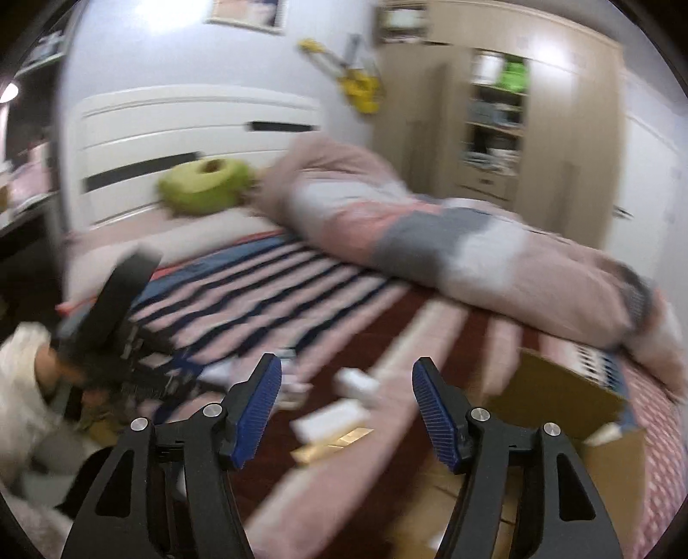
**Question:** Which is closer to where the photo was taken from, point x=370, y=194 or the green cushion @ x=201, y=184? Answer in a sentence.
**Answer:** Between point x=370, y=194 and the green cushion @ x=201, y=184, the lens is nearest to the green cushion @ x=201, y=184.

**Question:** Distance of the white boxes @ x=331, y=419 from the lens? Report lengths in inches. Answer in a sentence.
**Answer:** From the lens, the white boxes @ x=331, y=419 are about 11.7 inches away.

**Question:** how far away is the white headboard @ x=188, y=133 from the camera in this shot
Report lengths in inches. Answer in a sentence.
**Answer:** Relative to the camera, the white headboard @ x=188, y=133 sits at a depth of 32.7 inches.

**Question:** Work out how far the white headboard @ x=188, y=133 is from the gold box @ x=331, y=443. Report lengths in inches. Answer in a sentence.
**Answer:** The estimated distance from the gold box @ x=331, y=443 to the white headboard @ x=188, y=133 is 47.3 inches.

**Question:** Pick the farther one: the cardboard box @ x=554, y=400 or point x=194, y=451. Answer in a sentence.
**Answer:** In this photo, of the cardboard box @ x=554, y=400 and point x=194, y=451, the more distant one is the cardboard box @ x=554, y=400.

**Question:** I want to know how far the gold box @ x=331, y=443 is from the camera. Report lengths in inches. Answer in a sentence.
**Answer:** The distance from the camera to the gold box @ x=331, y=443 comes out to 10.7 inches.

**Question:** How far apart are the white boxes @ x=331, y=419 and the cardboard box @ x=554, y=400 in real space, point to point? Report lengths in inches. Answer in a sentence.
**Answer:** Measured in 3D, the distance from the white boxes @ x=331, y=419 to the cardboard box @ x=554, y=400 is 9.8 inches.

